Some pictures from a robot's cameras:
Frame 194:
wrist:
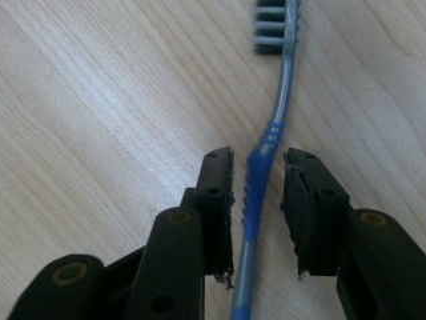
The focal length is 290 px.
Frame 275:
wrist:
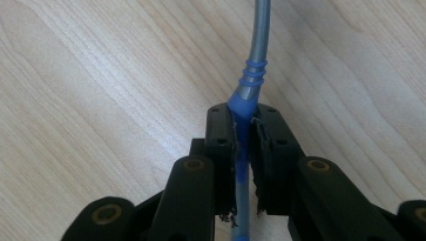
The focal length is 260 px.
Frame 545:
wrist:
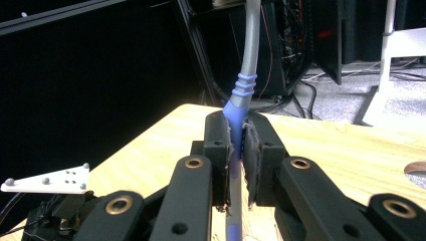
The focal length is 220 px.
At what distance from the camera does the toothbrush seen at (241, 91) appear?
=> 9.6 centimeters
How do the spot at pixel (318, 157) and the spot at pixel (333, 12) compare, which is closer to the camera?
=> the spot at pixel (318, 157)
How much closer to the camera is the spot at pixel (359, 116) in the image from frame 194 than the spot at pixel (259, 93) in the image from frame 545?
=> 160.3 centimeters
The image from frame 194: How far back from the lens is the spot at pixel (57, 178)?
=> 13.7 centimeters
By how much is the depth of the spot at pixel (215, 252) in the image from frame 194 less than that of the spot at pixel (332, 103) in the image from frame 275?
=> 5.3 centimeters
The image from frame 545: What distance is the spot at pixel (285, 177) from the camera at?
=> 6.9 centimeters
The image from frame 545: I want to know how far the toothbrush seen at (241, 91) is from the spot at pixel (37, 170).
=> 103.5 centimeters
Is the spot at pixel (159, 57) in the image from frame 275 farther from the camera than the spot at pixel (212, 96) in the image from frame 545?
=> no
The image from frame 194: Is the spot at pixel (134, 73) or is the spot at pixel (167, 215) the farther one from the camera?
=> the spot at pixel (134, 73)
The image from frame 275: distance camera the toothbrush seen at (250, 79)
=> 9.3 centimeters
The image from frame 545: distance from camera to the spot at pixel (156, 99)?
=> 125.5 centimeters
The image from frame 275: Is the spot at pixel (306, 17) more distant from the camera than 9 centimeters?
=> yes
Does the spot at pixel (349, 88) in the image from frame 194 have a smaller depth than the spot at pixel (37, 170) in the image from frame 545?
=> yes
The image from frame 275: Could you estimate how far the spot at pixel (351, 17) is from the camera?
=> 12.6 centimeters
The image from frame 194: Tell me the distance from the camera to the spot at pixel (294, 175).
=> 8.8 centimeters
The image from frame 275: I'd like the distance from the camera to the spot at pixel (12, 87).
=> 14.0 centimeters
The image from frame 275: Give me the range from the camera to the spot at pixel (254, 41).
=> 9.0 centimeters
